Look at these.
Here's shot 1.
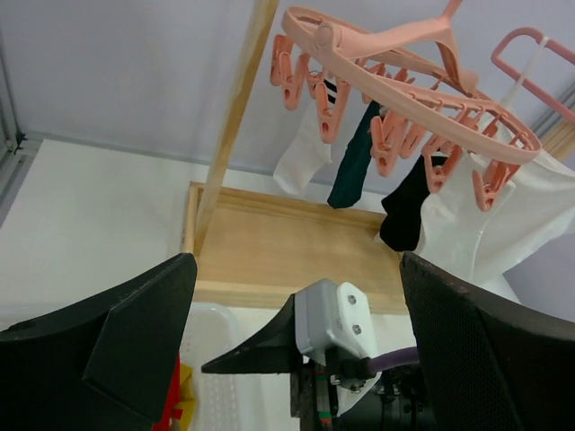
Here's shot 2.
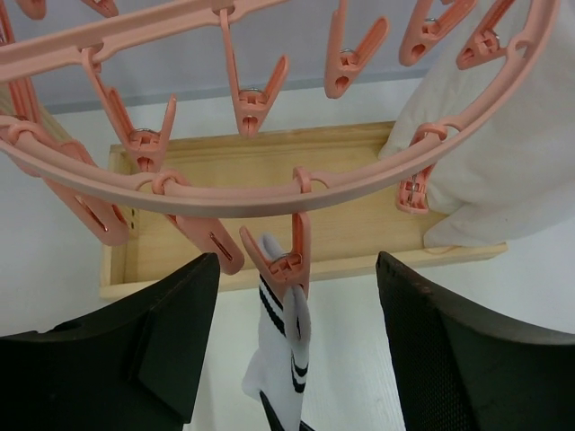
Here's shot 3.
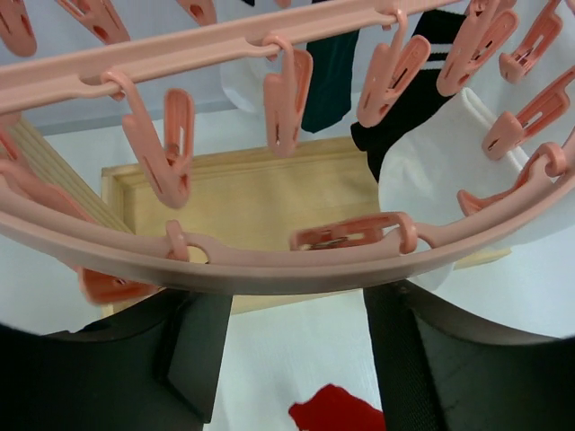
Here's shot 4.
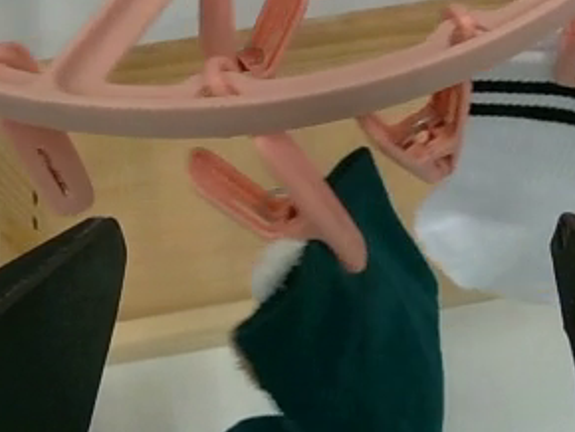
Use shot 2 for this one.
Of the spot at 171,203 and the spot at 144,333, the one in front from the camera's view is the spot at 144,333.
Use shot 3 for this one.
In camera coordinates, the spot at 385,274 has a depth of 3.4 in.
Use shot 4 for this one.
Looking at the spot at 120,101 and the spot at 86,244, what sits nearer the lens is the spot at 86,244.
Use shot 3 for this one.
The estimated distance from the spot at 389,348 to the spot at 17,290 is 22.3 in.
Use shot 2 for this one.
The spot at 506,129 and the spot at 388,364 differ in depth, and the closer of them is the spot at 506,129.
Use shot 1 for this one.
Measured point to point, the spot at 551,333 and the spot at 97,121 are 32.1 in apart.
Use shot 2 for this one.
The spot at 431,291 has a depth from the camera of 3.9 in.
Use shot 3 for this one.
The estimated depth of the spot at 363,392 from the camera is 18.3 in.
